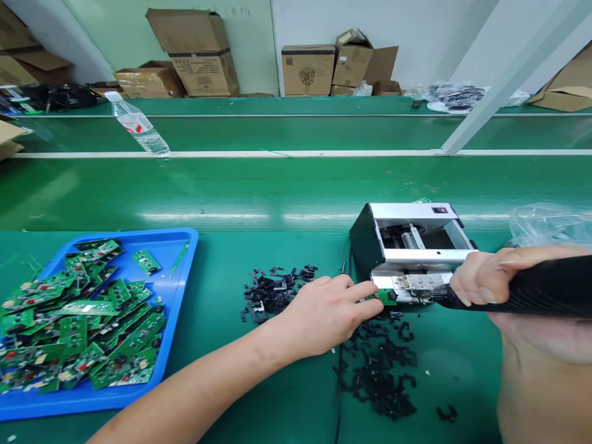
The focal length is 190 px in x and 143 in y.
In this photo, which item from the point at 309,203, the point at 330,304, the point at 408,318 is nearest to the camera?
the point at 330,304

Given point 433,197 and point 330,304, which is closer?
point 330,304

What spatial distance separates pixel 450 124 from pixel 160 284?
1446mm

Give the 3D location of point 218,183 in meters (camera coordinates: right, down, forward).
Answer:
(-0.230, -0.151, 0.580)

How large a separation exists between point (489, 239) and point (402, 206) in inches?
11.94

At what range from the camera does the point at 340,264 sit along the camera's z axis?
0.39 meters

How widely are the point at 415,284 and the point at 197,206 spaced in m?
0.53

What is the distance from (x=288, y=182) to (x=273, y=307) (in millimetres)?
426

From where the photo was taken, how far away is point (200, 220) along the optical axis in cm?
48.3

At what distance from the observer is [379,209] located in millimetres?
295

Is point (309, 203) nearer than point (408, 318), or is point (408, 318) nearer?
point (408, 318)

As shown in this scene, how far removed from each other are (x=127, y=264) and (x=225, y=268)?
0.643 feet

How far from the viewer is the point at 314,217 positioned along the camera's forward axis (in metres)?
0.48

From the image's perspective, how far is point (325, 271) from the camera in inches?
14.85

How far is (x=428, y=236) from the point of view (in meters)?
0.34

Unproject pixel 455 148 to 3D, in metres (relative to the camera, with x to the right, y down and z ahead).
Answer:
(0.528, -0.324, 0.633)

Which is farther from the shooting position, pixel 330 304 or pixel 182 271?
pixel 182 271

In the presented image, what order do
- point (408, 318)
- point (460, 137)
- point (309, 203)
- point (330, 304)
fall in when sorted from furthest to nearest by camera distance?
point (460, 137)
point (309, 203)
point (408, 318)
point (330, 304)

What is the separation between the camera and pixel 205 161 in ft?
2.26

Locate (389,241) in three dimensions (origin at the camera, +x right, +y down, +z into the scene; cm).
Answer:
(18.5, 5.2, 37.9)

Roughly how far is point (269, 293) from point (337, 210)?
297 millimetres

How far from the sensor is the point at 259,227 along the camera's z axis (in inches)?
18.19

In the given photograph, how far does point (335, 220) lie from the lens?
46.9 cm
